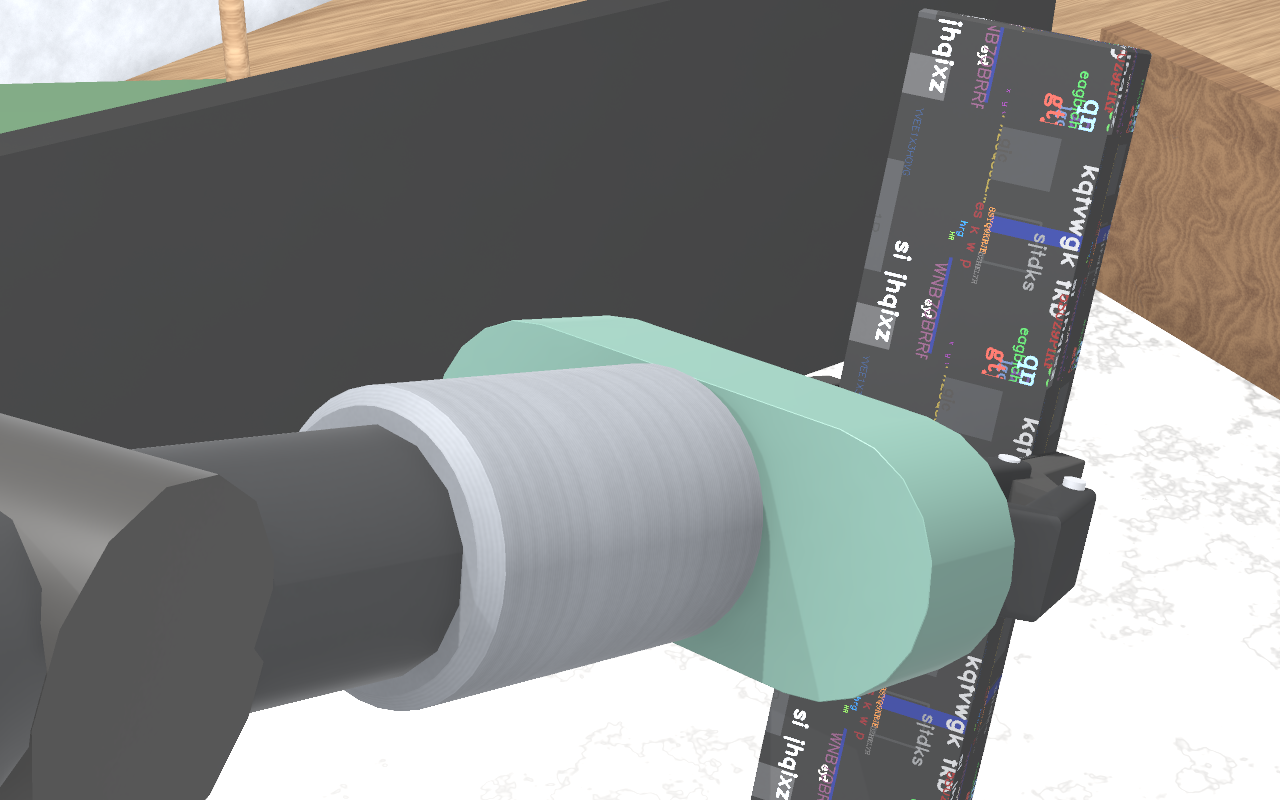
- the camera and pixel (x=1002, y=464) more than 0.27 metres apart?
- Yes.
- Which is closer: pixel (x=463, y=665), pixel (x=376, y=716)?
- Pixel (x=463, y=665).
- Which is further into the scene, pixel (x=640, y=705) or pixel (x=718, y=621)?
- Pixel (x=640, y=705).
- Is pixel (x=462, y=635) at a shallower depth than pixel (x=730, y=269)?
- Yes.
